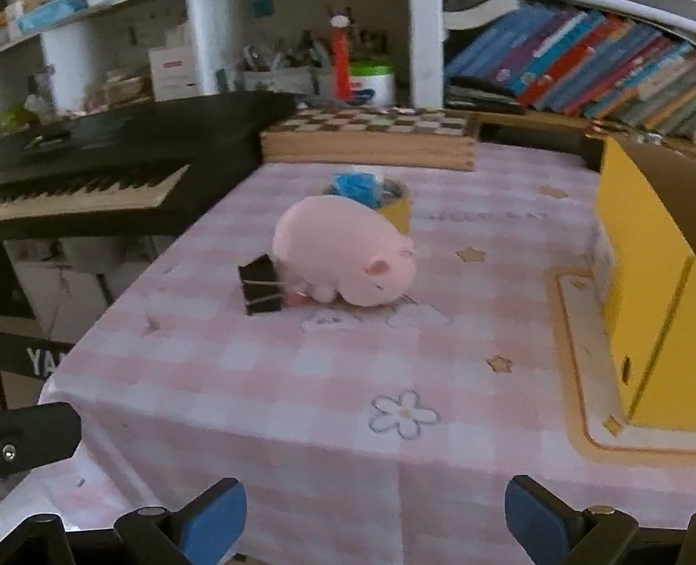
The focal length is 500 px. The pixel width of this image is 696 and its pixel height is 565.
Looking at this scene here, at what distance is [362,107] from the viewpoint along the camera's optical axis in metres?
0.801

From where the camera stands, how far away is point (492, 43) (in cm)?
71.9

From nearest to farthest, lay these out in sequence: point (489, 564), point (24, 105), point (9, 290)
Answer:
point (489, 564)
point (24, 105)
point (9, 290)

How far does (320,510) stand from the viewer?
299 millimetres

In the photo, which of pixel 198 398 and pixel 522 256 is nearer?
pixel 198 398

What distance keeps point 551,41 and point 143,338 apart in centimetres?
71.7

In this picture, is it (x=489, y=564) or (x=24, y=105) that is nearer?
(x=489, y=564)

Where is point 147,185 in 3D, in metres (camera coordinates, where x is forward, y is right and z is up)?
(0.622, -0.266, 0.136)

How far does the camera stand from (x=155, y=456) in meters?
0.318

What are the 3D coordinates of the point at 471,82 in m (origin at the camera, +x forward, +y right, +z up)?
(0.747, 0.191, 0.330)

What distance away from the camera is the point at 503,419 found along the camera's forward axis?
0.889 feet

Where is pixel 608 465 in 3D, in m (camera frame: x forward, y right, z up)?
(0.235, 0.144, -0.097)

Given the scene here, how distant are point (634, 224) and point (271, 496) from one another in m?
0.301

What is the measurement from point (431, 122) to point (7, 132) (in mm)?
1087

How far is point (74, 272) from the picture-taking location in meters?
1.159

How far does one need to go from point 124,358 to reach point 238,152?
376mm

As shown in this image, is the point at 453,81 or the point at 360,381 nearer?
the point at 360,381

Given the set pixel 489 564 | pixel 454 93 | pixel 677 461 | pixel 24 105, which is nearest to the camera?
pixel 677 461

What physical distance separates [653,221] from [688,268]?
63mm

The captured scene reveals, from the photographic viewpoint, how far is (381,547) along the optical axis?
1.014 feet

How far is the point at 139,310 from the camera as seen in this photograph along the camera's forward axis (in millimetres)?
393

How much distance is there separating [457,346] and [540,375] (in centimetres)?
6.0

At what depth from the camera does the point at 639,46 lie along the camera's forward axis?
0.640 metres
